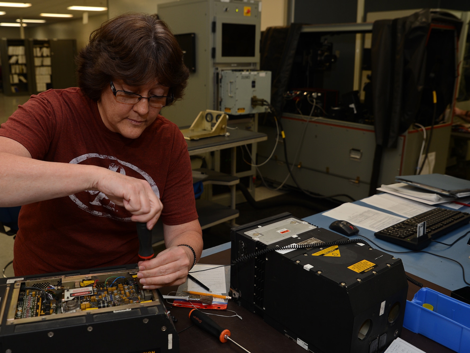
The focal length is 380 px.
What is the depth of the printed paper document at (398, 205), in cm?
178.3
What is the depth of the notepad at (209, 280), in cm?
117.5
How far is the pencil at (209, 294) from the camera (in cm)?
107.1
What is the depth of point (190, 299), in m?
1.048
